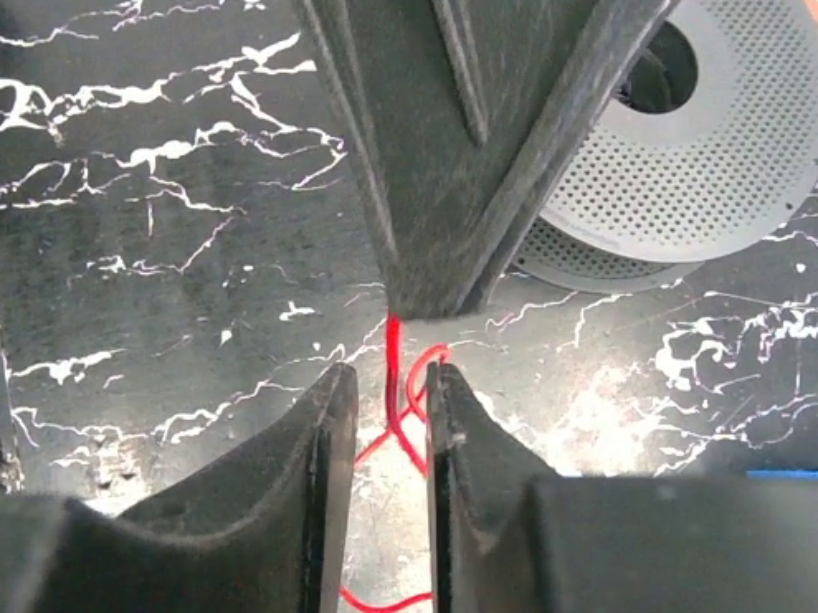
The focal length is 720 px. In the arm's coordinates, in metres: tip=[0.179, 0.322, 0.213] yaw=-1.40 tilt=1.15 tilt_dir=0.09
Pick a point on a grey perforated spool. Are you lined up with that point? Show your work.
Grey perforated spool: at (684, 179)
Spot straight below the gripper: (337, 440)
Error right in the picture ≈ 0.151 m
Error up in the picture ≈ 0.113 m
Picture right, in the arm's axes = (cos(yaw), sin(yaw)) = (cos(-1.40), sin(-1.40)) = (0.170, -0.985)
Picture up, in the arm's axes = (-sin(yaw), cos(yaw)) = (0.985, 0.170)
Move = error right × picture right + error up × picture up = 0.151 × (0.170, -0.985) + 0.113 × (0.985, 0.170) = (0.137, -0.130) m
New position = tip + move = (0.179, 0.322) + (0.137, -0.130) = (0.316, 0.192) m
Length of the move = √(0.137² + (-0.130)²) = 0.189 m
Lined up (within 0.02 m)? 0.189 ≥ 0.02, so no
